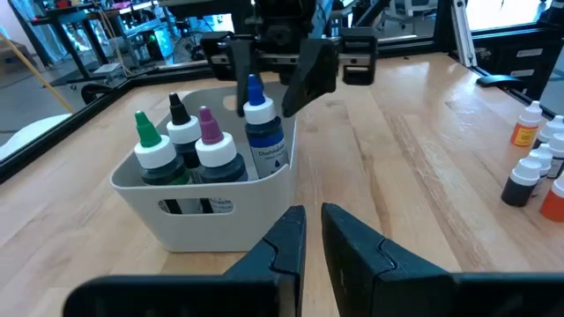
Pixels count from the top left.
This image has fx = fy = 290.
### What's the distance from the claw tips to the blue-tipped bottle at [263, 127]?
I'd put it at 157 millimeters.

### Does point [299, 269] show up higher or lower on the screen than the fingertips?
Point [299, 269] is lower in the frame.

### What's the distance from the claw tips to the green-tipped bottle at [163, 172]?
I'd put it at 149 millimeters.

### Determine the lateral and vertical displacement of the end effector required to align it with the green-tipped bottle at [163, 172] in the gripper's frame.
Move the gripper 103 millimeters left and 26 millimeters down.

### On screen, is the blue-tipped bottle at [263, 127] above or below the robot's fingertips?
The blue-tipped bottle at [263, 127] appears above the robot's fingertips in the 2D image.

